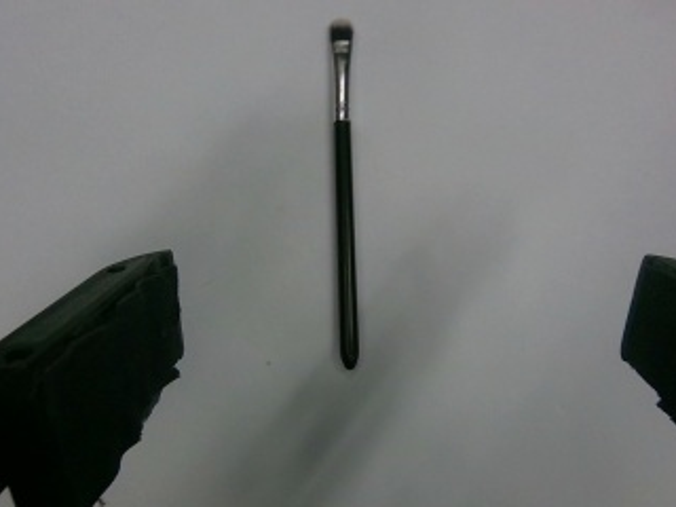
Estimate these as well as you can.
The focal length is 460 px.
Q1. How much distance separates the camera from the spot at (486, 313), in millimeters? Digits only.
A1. 188

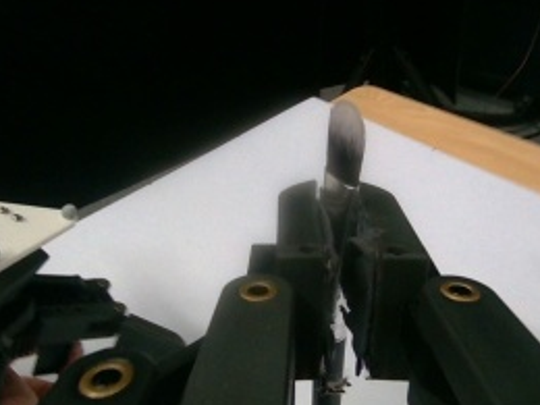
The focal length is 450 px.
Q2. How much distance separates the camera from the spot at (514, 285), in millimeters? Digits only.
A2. 333

